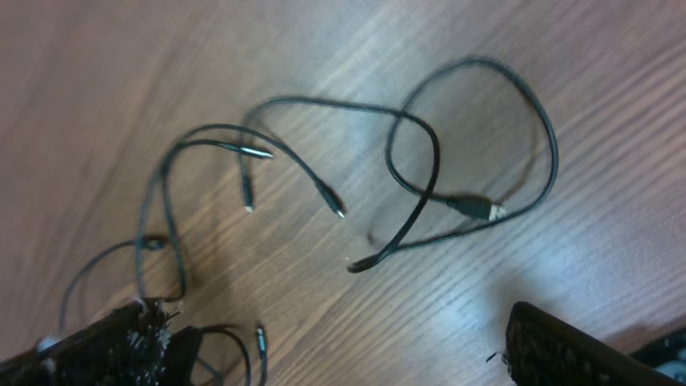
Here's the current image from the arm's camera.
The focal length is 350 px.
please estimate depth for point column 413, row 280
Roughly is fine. 33 cm
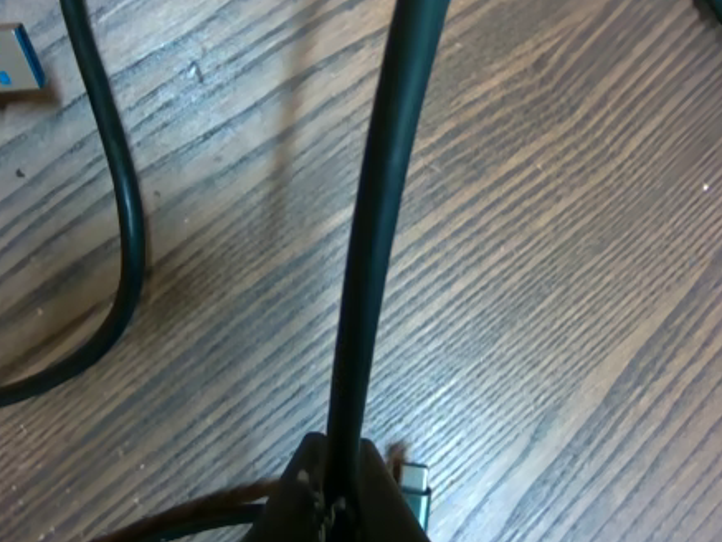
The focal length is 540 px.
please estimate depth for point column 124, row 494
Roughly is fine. 14 cm
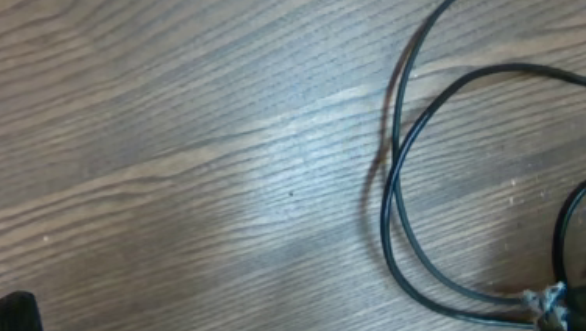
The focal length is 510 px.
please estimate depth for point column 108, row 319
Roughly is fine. 28 cm
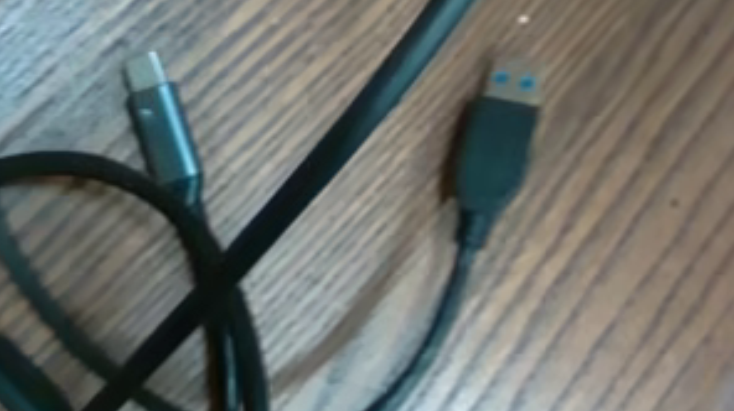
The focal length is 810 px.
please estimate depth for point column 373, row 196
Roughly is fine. 20 cm
